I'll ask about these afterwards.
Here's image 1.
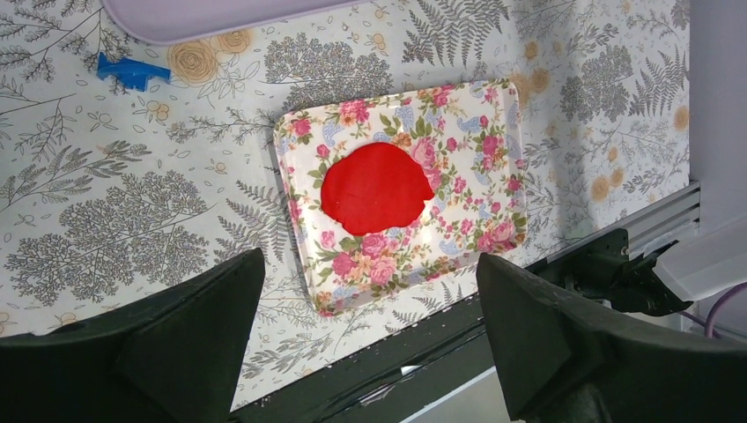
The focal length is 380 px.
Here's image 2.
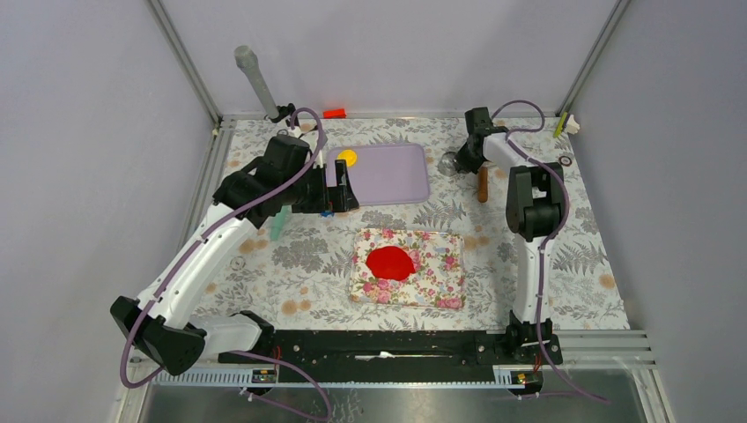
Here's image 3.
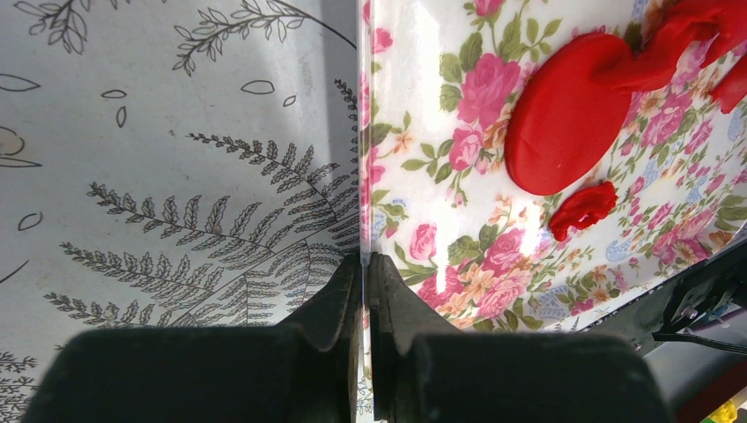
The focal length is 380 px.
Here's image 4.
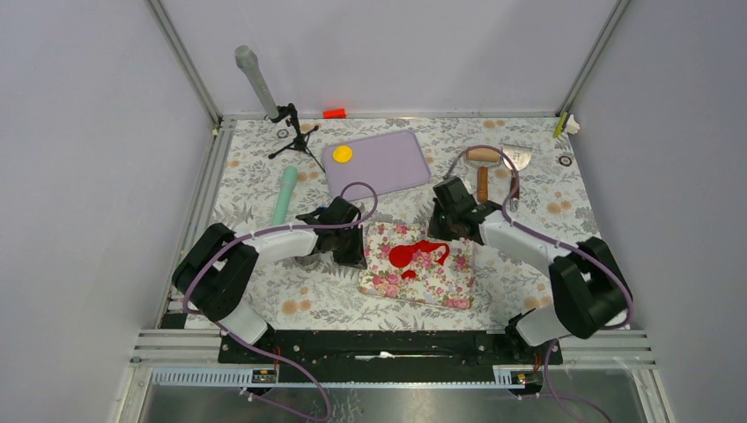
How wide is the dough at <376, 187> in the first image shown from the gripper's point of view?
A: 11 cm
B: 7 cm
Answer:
A
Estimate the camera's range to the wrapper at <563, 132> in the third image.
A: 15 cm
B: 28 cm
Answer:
A
